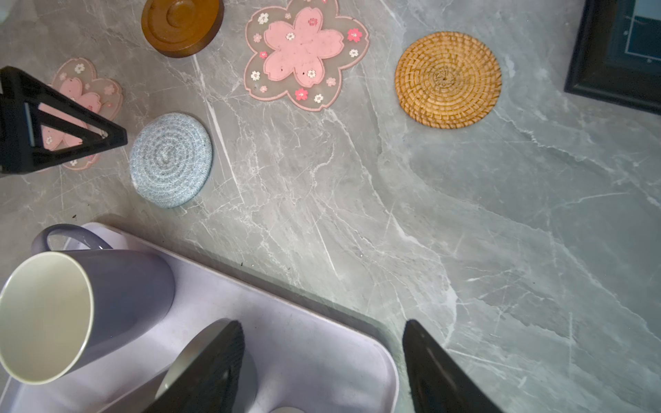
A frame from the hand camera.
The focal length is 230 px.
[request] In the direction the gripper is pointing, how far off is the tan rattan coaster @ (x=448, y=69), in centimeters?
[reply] 21.7 centimeters
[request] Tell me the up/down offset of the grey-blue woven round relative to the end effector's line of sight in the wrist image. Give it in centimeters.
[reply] 1.0 centimeters up
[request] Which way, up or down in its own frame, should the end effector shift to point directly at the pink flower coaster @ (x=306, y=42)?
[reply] up
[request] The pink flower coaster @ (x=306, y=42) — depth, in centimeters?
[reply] 27.9 centimeters
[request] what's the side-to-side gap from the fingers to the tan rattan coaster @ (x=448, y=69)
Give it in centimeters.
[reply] 13.8 centimeters to the right
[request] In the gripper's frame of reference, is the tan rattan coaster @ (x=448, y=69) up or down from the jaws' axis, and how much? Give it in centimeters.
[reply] 9.2 centimeters up
